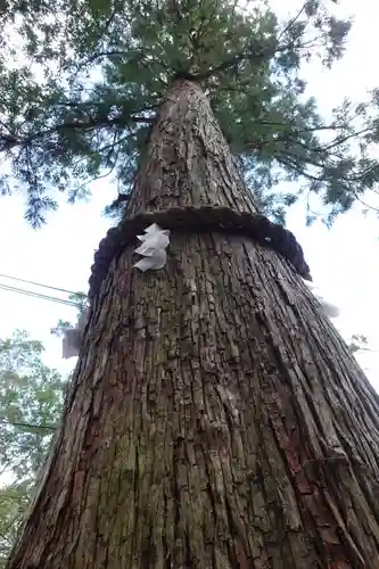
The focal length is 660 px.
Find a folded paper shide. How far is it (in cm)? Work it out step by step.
Location: (74, 337)
Edge pixels: (65, 359), (87, 308)
Size in the image = sqrt((87 - 65)^2 + (359 - 308)^2) = 56 px
Physical size ≈ 32.0 cm
Depth = focal length * physical size / size in the image = 660 * 32.0 / 56 = 377.1 cm
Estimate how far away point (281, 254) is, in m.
3.584
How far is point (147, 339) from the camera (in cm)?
295.2
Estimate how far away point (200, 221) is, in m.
3.460
